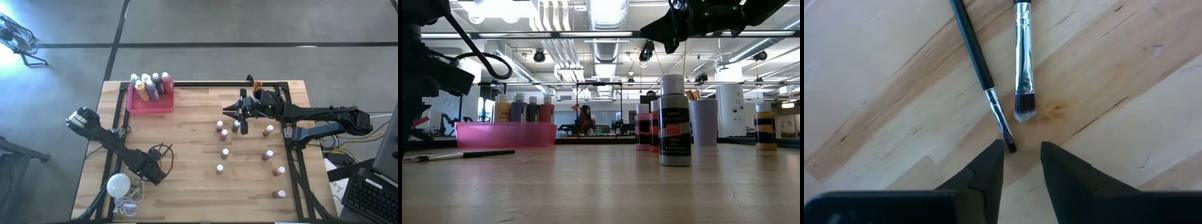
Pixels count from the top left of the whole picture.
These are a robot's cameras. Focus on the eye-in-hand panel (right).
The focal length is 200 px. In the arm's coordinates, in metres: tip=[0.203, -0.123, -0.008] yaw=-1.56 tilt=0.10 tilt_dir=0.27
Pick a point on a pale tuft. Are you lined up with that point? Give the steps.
Pale tuft: at (1024, 115)
Going straight down, the gripper lands at: (1023, 148)
Offset right in the image ≈ 0.000 m
Offset up in the image ≈ 0.020 m
Image right, in the arm's axes = (cos(yaw), sin(yaw)) = (cos(-1.56), sin(-1.56)) = (0.011, -1.000)
Image up, in the arm's axes = (-sin(yaw), cos(yaw)) = (1.000, 0.011)
Move = offset right · image right + offset up · image up = 0.000 · (0.011, -1.000) + 0.020 · (1.000, 0.011) = (0.020, 0.000) m
Goal = tip + move = (0.203, -0.123) + (0.020, 0.000) = (0.223, -0.123) m
Length of the move = √(0.020² + 0.000²) = 0.02000 m
Lined up (within 0.02 m)? 0.02000 ≥ 0.02, so no
